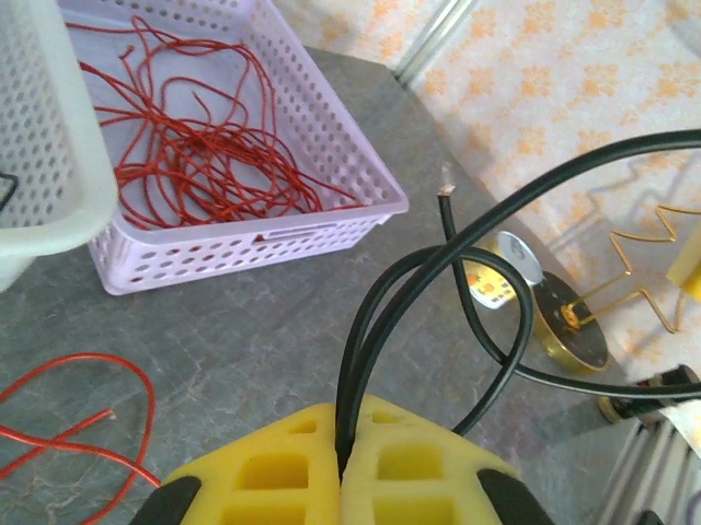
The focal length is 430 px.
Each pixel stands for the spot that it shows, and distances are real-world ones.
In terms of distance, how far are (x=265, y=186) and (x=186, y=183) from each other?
0.08 metres

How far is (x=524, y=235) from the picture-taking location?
70.6 centimetres

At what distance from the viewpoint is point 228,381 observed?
0.962 feet

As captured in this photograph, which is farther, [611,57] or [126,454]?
[611,57]

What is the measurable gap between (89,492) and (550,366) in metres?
0.49

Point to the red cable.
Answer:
(87, 447)

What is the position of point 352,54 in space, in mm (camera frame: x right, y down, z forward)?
(12, -361, 737)

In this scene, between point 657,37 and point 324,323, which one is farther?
point 657,37

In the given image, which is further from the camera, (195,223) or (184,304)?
(195,223)

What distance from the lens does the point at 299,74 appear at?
460mm

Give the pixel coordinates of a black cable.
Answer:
[432, 267]

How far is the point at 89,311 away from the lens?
0.27m

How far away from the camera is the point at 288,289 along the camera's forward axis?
0.37 m

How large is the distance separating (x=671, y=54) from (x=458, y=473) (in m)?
0.72

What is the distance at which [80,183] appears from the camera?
201 mm

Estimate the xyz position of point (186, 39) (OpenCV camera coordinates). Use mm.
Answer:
(-176, -249, 475)

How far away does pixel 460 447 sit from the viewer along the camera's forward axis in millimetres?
69

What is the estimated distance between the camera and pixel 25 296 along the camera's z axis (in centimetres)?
25.3

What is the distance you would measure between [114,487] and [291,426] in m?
0.21
